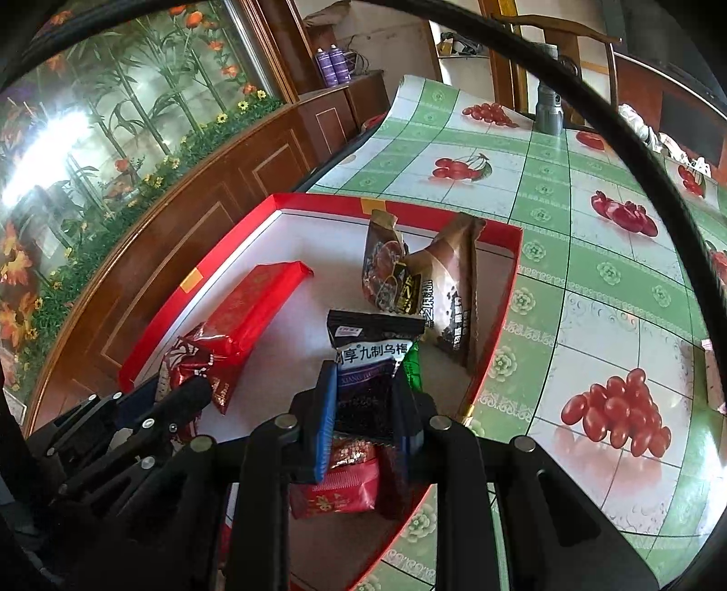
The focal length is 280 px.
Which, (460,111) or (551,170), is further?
(460,111)

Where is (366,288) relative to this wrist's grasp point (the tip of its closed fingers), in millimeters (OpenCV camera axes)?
(3, -44, 37)

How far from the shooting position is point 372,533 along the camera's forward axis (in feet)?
0.343

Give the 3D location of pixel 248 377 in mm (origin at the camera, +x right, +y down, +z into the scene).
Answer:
(-78, 54, 179)

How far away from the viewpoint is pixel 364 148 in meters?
0.366

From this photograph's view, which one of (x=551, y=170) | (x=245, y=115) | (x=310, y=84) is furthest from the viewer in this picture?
(x=310, y=84)

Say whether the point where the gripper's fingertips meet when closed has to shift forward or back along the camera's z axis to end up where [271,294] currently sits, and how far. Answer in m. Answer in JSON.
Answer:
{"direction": "forward", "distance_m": 0.060}

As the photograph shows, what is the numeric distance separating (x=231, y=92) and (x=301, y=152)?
0.440 metres

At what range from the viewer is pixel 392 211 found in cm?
22.1

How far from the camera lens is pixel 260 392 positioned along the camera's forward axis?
0.556ft

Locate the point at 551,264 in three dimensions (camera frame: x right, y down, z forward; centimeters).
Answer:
(14.3, -2.7, 17.2)

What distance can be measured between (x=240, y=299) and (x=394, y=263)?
11.6cm

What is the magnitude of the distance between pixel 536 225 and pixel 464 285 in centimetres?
13.3

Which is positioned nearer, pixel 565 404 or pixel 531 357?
pixel 565 404

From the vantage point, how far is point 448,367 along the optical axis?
0.149 m

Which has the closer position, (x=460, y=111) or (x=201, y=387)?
(x=201, y=387)

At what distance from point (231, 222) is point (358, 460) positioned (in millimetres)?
1023

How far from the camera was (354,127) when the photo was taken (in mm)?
1183

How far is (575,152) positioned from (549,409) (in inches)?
13.67

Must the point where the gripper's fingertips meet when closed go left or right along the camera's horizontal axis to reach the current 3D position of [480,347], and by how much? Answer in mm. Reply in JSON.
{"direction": "right", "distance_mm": 68}

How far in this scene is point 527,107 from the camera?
0.888 meters

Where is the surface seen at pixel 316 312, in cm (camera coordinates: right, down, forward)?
(-3.2, 0.8, 19.9)

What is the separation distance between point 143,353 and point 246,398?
139 mm

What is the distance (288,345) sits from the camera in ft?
0.617

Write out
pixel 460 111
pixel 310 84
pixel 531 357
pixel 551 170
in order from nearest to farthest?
pixel 531 357, pixel 551 170, pixel 460 111, pixel 310 84

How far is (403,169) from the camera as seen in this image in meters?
0.305

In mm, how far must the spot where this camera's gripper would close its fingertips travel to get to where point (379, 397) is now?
22
